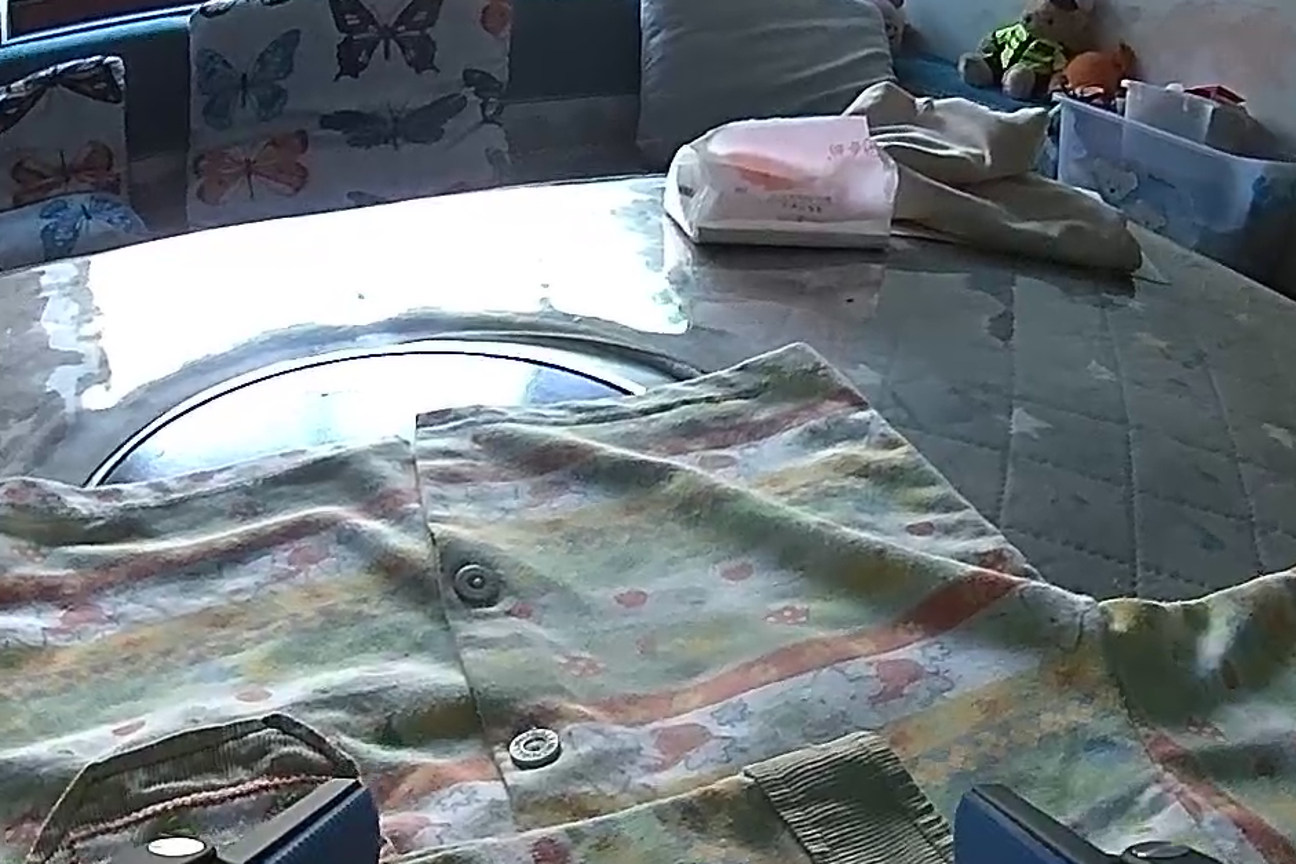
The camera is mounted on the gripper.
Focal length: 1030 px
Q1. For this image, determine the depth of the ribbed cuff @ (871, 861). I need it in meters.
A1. 0.210 m

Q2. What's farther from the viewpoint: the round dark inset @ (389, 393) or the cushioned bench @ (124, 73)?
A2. The cushioned bench

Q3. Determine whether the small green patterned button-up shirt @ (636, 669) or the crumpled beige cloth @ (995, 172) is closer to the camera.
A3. The small green patterned button-up shirt

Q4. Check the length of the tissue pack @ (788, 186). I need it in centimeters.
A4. 13.5 cm

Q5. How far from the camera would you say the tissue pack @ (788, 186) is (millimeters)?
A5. 558 mm

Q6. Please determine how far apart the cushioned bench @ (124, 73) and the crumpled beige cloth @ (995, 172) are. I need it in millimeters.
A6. 1580 mm

